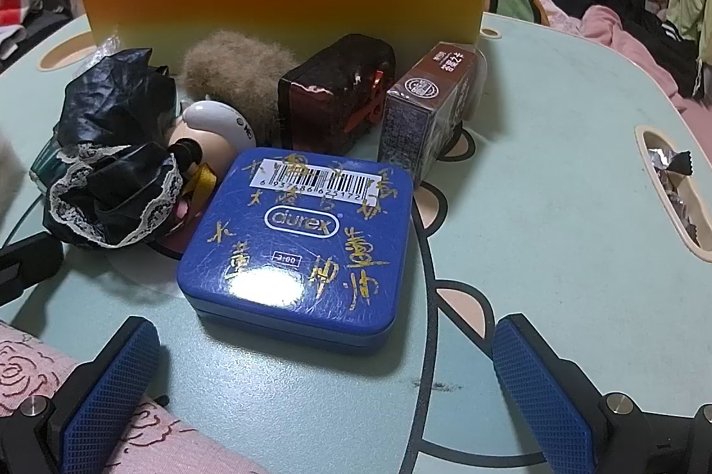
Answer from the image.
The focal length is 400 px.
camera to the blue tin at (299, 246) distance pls 11.5 centimetres.
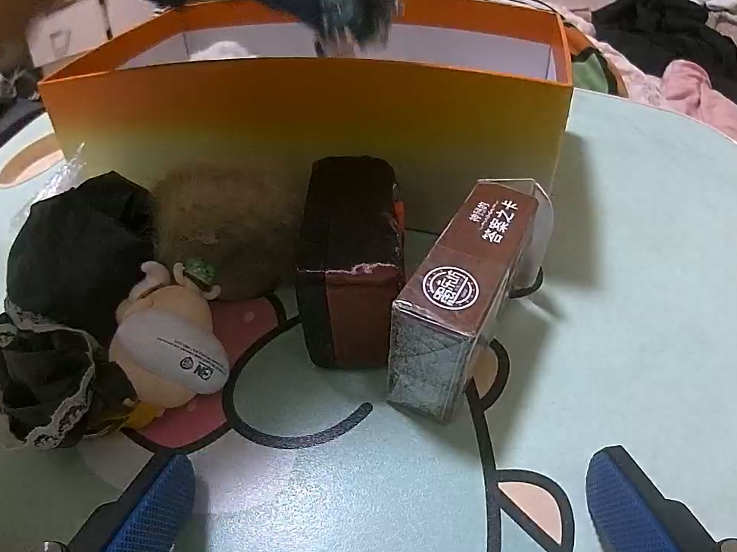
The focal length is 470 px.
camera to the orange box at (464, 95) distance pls 13.5 centimetres.
